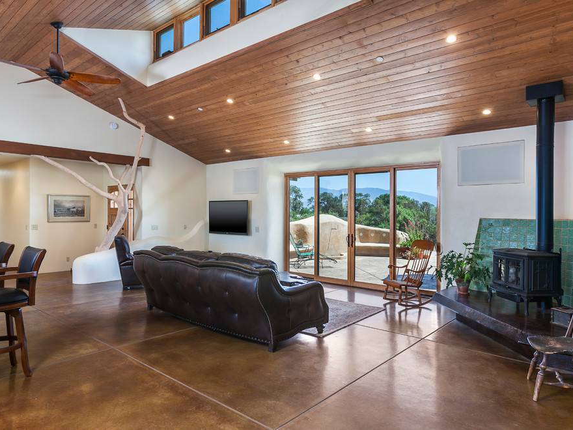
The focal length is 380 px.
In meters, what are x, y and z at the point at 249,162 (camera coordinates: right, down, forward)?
(-0.86, -1.22, 8.85)

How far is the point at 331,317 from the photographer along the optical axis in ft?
16.4

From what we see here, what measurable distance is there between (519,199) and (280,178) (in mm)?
4908

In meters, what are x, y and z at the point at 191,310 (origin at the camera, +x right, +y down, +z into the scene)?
(-1.10, 1.11, 4.41)

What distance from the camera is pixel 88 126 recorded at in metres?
7.81

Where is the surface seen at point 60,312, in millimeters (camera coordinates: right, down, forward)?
(-3067, 1324, 5182)

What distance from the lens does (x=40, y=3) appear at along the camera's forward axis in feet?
15.2

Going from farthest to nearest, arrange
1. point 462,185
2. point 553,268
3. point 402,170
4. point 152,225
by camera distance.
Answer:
point 152,225 > point 402,170 > point 462,185 > point 553,268

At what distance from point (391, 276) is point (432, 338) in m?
2.70

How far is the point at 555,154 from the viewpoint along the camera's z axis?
5072 mm

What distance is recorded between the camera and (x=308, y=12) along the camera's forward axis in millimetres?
4225

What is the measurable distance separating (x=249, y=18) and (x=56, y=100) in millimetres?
4612

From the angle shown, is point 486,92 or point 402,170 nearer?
point 486,92

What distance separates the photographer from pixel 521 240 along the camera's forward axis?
17.2 ft

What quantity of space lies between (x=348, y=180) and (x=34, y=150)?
5959 mm

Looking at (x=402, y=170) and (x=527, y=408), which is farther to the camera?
(x=402, y=170)

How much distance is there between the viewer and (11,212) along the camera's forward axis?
9211 mm

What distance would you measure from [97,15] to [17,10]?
0.93m

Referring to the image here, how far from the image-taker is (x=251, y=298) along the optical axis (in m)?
3.55

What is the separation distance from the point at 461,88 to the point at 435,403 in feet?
12.2

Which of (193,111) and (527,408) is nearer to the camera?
(527,408)

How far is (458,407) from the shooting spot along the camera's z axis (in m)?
2.67

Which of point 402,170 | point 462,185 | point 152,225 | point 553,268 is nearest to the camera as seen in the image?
point 553,268
